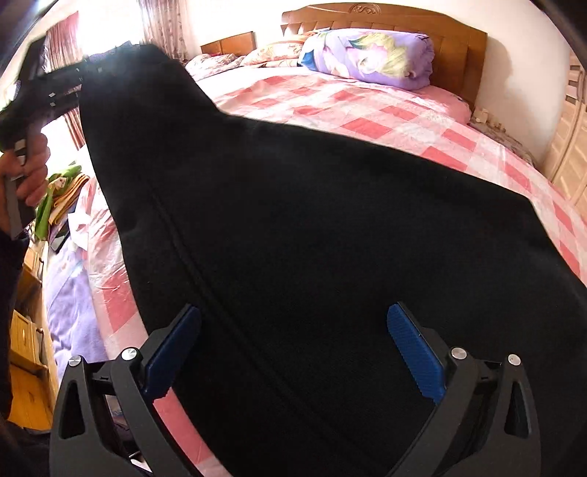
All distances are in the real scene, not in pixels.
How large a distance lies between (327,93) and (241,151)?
1.025ft

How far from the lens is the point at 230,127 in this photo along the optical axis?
24.2 cm

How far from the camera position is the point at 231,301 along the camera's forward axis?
13.0 centimetres

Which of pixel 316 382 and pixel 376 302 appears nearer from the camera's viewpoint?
pixel 316 382

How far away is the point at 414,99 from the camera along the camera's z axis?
725 millimetres

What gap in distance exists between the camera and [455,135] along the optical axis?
0.881 ft

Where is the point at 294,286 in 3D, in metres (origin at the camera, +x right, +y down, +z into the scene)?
(-0.001, 0.025, 0.133)

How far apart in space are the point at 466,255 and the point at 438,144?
0.664 feet

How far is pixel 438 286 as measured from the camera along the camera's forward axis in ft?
0.392

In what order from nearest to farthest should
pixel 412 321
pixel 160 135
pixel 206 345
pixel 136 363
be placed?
pixel 136 363, pixel 412 321, pixel 206 345, pixel 160 135

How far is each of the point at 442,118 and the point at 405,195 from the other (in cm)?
31.1

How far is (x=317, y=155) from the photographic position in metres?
0.200

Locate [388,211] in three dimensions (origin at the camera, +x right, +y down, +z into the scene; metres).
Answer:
(0.069, -0.024, 0.156)

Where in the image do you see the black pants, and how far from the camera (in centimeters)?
(294, 239), 15.1 centimeters

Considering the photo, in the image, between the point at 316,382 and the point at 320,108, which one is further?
the point at 320,108

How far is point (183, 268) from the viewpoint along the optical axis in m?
0.145

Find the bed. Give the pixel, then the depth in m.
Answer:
[349, 110], 0.317 m

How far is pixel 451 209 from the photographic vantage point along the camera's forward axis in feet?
0.492

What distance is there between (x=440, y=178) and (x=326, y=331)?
0.159 metres
